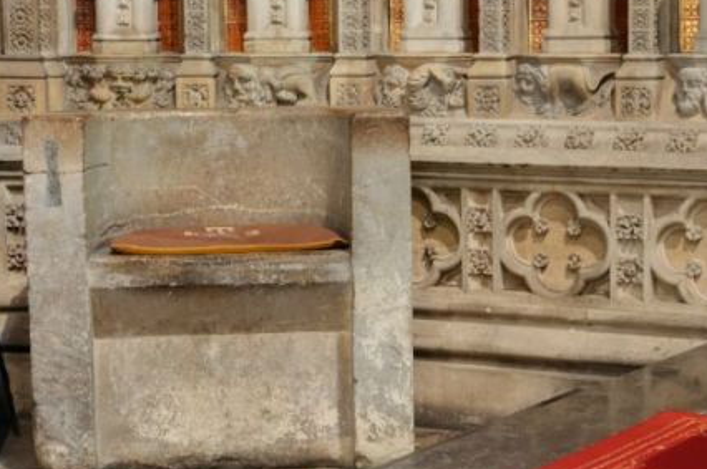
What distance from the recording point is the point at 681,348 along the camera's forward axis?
7612 mm

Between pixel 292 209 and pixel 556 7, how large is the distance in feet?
3.97

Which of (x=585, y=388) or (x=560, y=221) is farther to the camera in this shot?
(x=560, y=221)

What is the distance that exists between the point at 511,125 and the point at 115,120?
1427 mm

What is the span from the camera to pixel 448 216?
26.7 feet

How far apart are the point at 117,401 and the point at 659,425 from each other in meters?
2.44

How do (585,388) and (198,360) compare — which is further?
(198,360)

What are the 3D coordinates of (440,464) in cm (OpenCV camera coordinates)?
(20, 52, 502)

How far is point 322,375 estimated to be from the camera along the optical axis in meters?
7.26

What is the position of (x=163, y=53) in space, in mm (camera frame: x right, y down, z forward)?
(-738, -703, 8708)

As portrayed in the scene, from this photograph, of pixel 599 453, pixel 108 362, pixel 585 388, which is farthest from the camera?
pixel 108 362

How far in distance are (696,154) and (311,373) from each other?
4.91 ft

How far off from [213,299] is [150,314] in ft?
0.69

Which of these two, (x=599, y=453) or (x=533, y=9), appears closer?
(x=599, y=453)

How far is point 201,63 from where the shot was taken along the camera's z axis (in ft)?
28.2

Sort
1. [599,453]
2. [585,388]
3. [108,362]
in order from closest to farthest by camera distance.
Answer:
[599,453], [585,388], [108,362]

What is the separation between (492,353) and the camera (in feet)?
26.4

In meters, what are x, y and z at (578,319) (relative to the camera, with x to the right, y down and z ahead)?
(0.79, 0.30, 7.85)

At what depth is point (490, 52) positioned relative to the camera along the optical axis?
8.05 metres

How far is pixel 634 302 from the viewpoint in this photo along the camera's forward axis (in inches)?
306

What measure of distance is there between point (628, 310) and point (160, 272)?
1714mm

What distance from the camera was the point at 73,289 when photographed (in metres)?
7.11

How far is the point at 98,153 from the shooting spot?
24.3ft
